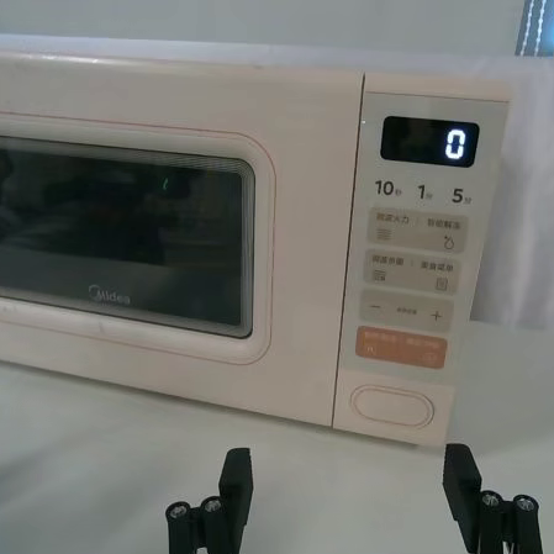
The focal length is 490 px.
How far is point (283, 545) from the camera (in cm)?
27.5
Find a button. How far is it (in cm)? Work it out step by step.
Location: (390, 407)
Edge pixels: (351, 400), (433, 411)
Span in the image = sqrt((433 - 351)^2 + (411 - 400)^2) = 83 px
Physical span ≈ 5.6 cm
Depth = focal length * physical span / span in the image = 490 * 5.6 / 83 = 33.1 cm
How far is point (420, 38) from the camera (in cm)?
65.4
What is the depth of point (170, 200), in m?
0.319
